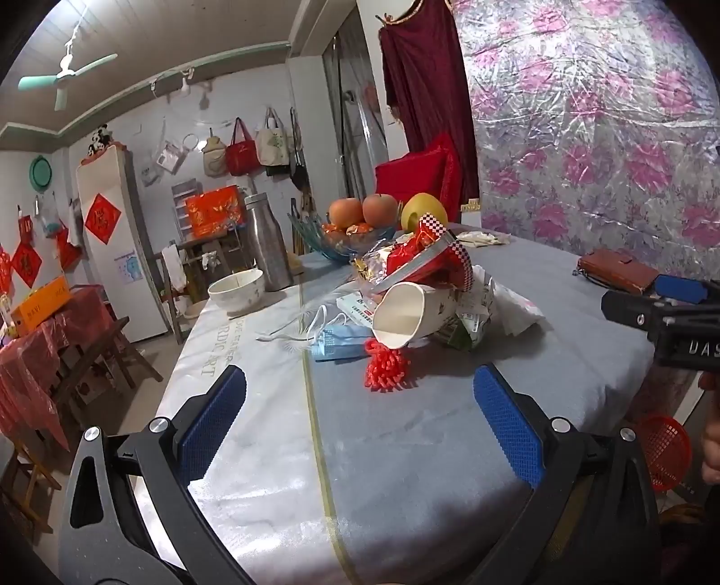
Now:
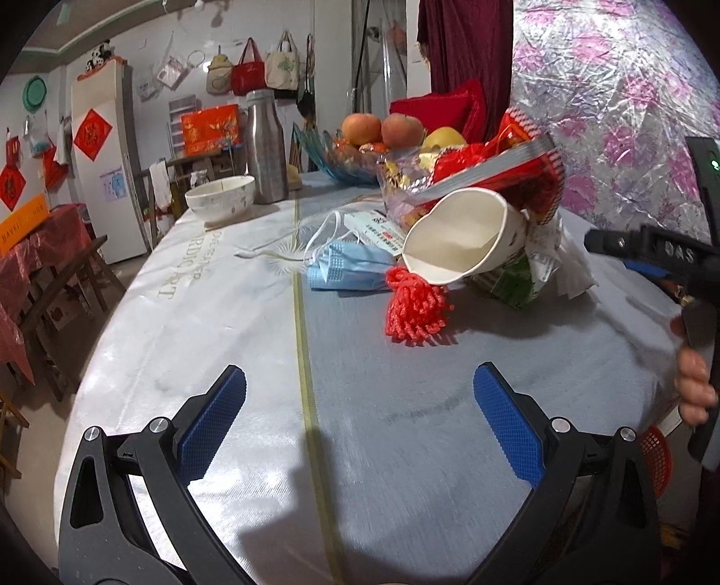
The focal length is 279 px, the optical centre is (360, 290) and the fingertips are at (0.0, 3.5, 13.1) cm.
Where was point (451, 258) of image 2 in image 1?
[408, 327]
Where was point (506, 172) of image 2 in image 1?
[424, 266]
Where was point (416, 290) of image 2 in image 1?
[380, 355]
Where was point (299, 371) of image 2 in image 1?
[310, 416]
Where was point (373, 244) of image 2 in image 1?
[357, 322]
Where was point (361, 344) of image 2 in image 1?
[350, 395]
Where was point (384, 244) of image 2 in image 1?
[365, 320]
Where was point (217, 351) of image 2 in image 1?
[251, 412]
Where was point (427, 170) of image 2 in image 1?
[384, 263]
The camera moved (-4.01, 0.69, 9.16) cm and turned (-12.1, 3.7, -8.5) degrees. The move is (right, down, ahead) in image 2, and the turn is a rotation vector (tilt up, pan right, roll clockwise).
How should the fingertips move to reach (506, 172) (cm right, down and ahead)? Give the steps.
Same point in image 1: (424, 266)
Lens distortion: too large to triangulate
Estimated depth ~ 13.6 cm
Right of the camera ~ 8.5 cm
Down from the camera ~ -6.8 cm
From the fingertips = (right, down, depth) - fingertips = (8.5, -6.8, 13.6) - (0.0, 3.5, 13.1) = (8.5, -10.3, 0.5) cm
If I closed now, would that point be between the fingertips? no
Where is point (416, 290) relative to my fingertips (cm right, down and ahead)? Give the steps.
Same point in image 1: (380, 355)
Lens distortion: small
Without the rotation = (380, 355) rotated by (12.1, -3.7, 8.5) degrees = (356, 296)
Disparity in x = 356 - 416 = -60 px
Pixels from centre = 356 - 360 = -4 px
Depth = (focal length * move right - pixels from centre * move ahead) / disparity = (279 * (-4.01) - (-4) * 9.16) / (-60) = (-1118.79 - (-36.64)) / (-60) = -1082.15 / (-60) = 18.0 cm
Right of the camera = (x - centre x) * depth / focal length = (416 - 360) * 18.0 / 279 = 3.6 cm
Down from the camera = (y - centre y) * depth / focal length = (290 - 290) * 18.0 / 279 = 0.0 cm
From the fingertips = (right, down, depth) - fingertips = (3.6, 0.0, 18.0) - (0.0, 3.5, 13.1) = (3.6, -3.5, 4.9) cm
If I closed now, would that point be between the fingertips? no
